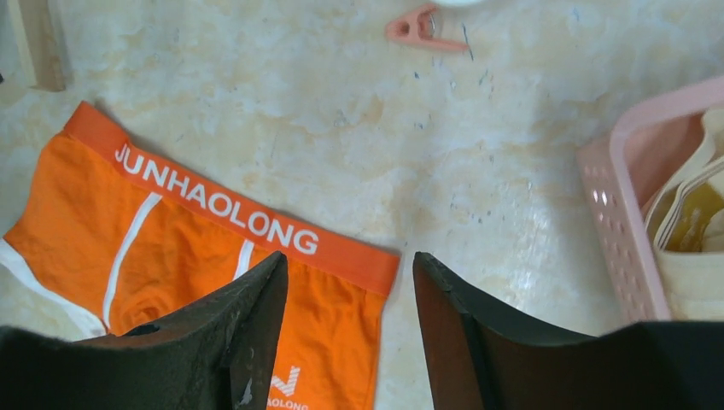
### Suppose a tracker confused the two and placed the underwear at (134, 237) at the orange clip at (411, 29)'s location. In the image, is its error toward the left or right?
Right.

### Bucketing x into two bins where bin 0 is the right half, which does the part of the pink basket at (616, 185) fall in, column 1 or column 0?
Column 0.

### Moving a pointer rightward across the image, is the underwear at (134, 237) reached after the orange clip at (411, 29)?
No.

